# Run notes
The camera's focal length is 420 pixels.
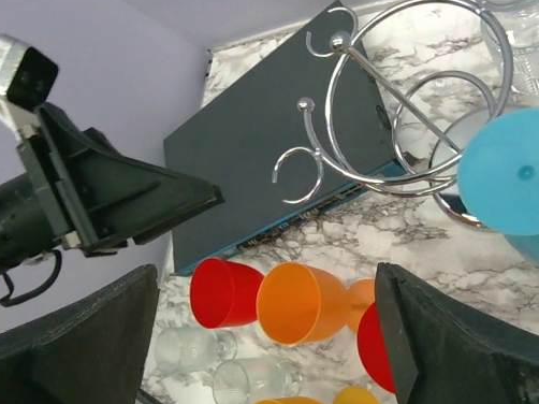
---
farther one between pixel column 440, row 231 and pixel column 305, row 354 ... Pixel column 305, row 354
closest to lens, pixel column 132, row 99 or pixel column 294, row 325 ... Pixel column 294, row 325
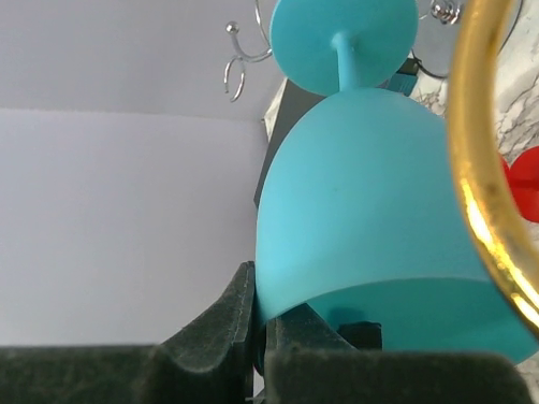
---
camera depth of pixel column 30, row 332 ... 75.1 cm
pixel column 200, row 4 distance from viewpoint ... 74.6 cm
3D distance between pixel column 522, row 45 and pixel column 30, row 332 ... 85.4 cm
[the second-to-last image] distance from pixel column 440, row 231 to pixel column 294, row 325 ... 20.9 cm
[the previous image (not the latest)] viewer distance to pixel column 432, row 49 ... 56.4 cm
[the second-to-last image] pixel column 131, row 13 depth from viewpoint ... 83.1 cm
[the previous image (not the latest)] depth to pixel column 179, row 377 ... 75.6 cm
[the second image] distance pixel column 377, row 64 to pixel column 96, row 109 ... 88.6 cm
